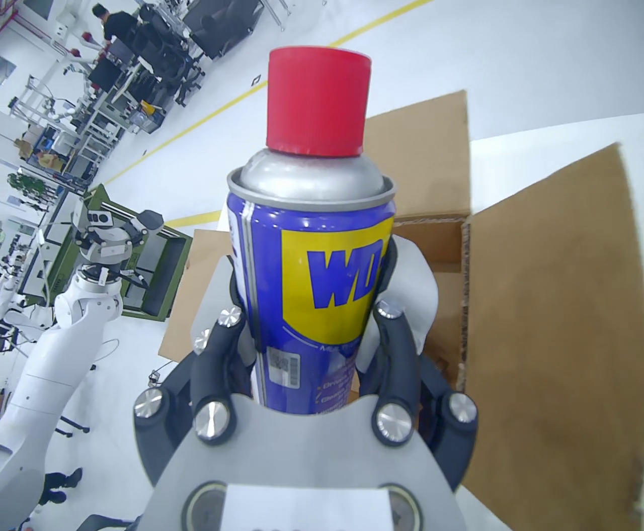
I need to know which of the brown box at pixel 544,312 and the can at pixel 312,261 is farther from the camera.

the brown box

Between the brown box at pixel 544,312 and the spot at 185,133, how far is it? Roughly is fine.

4133 millimetres

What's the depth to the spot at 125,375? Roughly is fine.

1938 millimetres

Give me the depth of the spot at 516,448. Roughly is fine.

133 millimetres

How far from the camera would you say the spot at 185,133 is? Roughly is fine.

3338 millimetres

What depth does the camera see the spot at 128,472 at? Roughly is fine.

1488 millimetres

